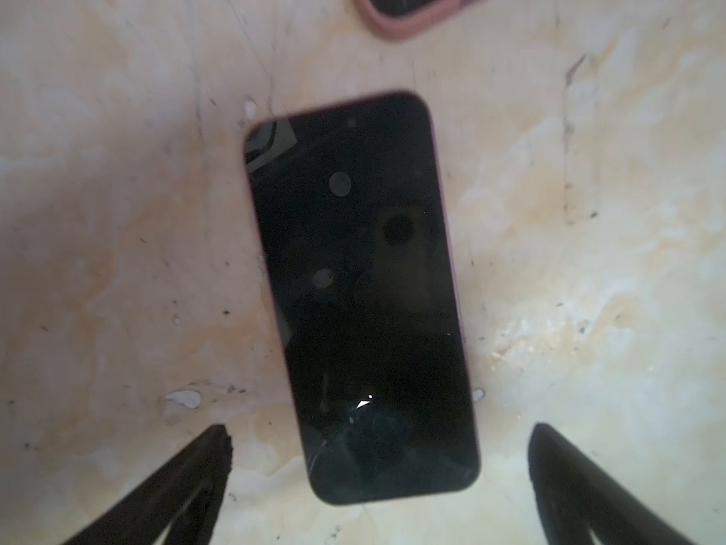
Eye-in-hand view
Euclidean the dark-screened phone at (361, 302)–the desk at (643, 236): 112 millimetres.
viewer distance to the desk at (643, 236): 112 millimetres.
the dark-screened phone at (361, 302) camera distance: 126 millimetres.
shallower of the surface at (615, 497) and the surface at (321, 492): The surface at (615, 497).
